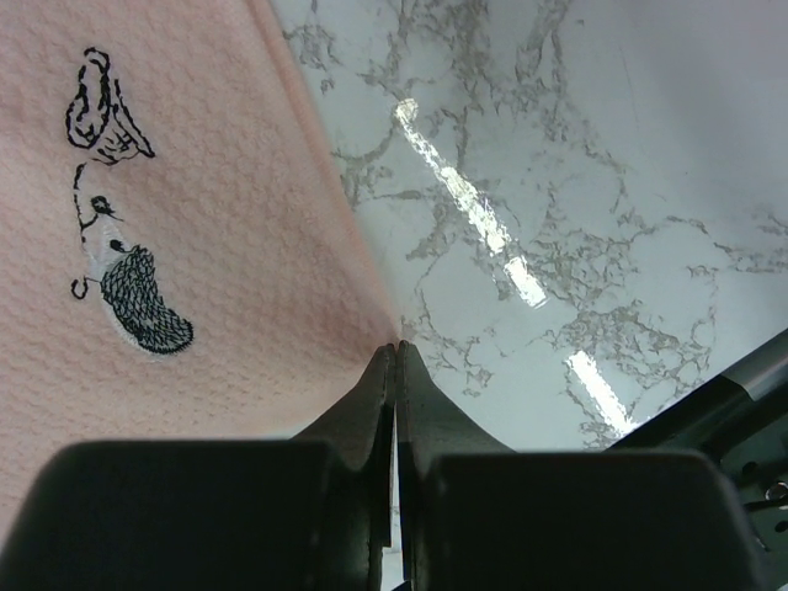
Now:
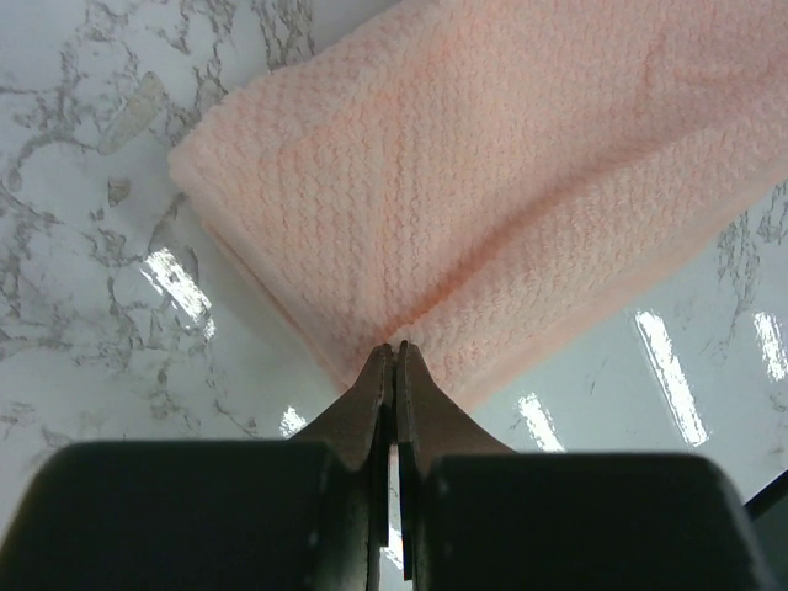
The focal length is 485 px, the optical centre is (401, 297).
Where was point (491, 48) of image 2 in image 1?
out of view
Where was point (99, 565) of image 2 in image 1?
on the gripper
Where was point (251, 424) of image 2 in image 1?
out of view
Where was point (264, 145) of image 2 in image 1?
out of view
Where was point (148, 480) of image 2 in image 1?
on the gripper
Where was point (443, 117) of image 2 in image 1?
out of view
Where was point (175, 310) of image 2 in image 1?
out of view
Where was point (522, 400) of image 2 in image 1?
out of view
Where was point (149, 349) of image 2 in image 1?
out of view
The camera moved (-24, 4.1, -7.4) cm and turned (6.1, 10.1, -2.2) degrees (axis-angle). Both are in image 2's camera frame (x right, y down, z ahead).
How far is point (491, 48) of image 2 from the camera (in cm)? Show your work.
In image 1: out of view, so can't triangulate
Depth ≈ 14.8 cm
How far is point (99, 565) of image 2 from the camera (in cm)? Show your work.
In image 1: it moves with the camera, so can't triangulate
Depth ≈ 2.9 cm
